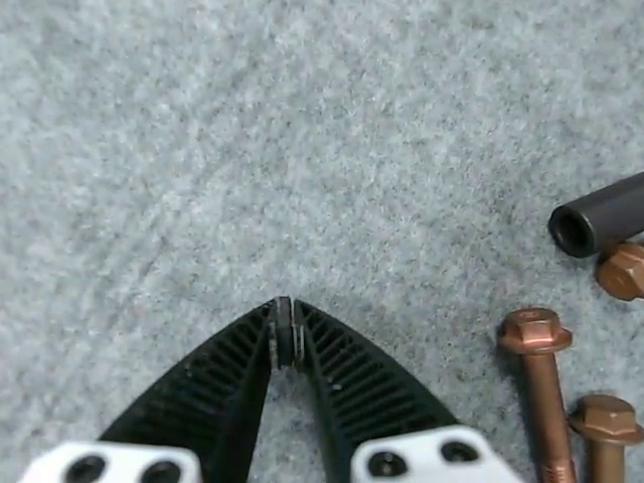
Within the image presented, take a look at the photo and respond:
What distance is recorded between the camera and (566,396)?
0.473 feet

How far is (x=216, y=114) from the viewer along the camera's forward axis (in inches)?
5.15

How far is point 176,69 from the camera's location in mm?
129

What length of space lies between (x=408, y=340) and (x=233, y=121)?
8.2cm

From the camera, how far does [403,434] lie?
80mm

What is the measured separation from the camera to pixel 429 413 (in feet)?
0.277

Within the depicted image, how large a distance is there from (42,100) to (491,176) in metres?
0.131

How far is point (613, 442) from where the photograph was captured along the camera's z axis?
0.128 m

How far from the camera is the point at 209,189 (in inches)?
5.13

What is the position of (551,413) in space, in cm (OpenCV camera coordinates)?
(6.9, 5.1, 13.2)

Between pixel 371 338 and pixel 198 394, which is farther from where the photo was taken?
pixel 371 338

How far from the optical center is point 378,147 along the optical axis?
137 mm

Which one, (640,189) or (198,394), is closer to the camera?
(198,394)

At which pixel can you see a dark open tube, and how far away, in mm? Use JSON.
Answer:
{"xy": [604, 216], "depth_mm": 132}

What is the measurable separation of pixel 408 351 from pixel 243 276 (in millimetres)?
54

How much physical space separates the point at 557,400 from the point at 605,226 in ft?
0.170

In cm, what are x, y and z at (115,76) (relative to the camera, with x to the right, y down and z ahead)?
(-5.4, -4.4, 12.7)

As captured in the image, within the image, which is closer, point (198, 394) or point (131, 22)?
point (198, 394)
